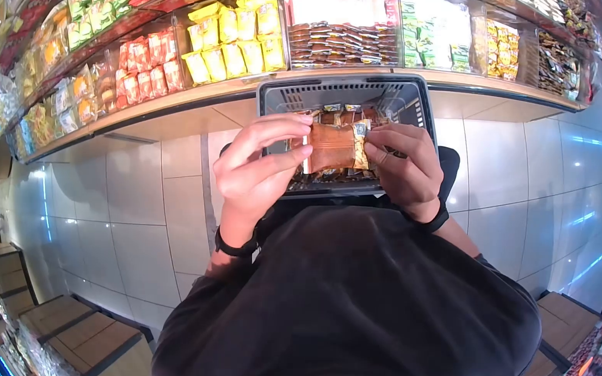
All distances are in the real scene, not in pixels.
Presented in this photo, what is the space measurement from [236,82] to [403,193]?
1.743 ft

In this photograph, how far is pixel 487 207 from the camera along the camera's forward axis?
3.547 ft

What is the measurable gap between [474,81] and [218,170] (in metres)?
0.773

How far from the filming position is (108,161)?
48.94 inches

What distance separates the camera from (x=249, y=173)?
207 millimetres

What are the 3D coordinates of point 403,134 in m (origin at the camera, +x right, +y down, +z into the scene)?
(0.098, -0.051, 0.209)

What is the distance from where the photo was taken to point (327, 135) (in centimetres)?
22.9

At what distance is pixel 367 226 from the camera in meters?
0.357

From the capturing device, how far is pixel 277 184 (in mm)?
251

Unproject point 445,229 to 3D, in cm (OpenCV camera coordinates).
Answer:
(22.8, 6.6, 32.0)

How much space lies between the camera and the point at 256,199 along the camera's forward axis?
0.250 m

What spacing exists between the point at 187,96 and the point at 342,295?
0.685 m

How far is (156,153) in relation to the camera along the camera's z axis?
121.5 centimetres

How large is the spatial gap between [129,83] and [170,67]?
170 mm

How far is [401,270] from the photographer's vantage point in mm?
237

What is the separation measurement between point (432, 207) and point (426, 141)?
0.140 m

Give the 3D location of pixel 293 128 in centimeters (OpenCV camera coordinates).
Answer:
(-0.7, -5.4, 21.2)

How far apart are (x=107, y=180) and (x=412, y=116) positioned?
5.939 feet
